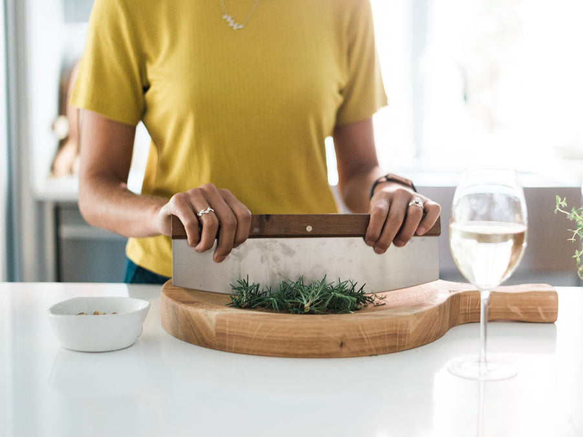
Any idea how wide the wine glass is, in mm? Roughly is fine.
Approximately 74mm.
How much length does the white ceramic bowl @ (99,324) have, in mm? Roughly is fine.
Approximately 102mm.
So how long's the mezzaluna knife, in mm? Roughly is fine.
Approximately 319mm.
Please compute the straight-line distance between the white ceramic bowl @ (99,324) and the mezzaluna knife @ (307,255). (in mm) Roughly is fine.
Approximately 259mm.
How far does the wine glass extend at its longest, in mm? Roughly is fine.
Approximately 211mm.
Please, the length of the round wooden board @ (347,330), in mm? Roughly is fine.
Approximately 442mm.
